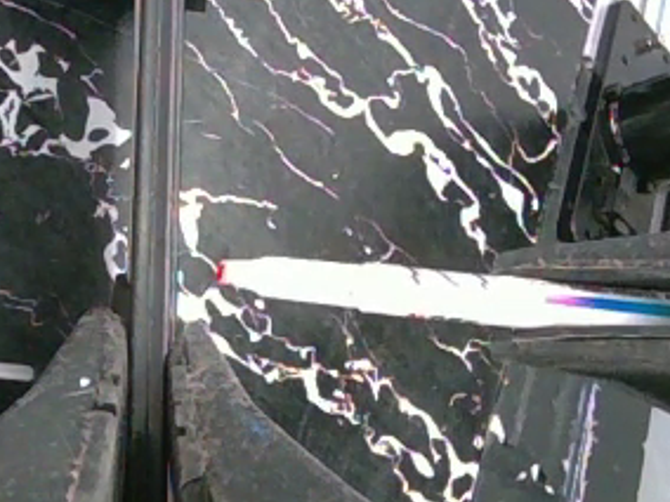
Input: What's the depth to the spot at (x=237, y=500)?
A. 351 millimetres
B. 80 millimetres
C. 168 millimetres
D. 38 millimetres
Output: B
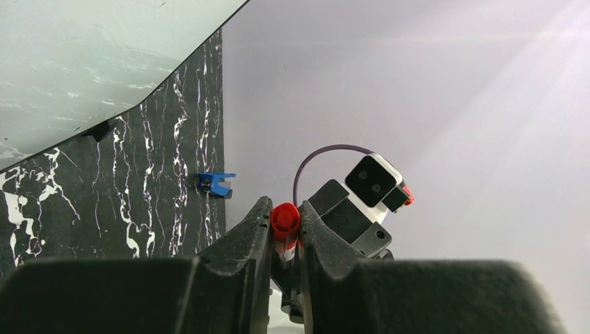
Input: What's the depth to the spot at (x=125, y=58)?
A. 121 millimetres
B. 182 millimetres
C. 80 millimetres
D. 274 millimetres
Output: B
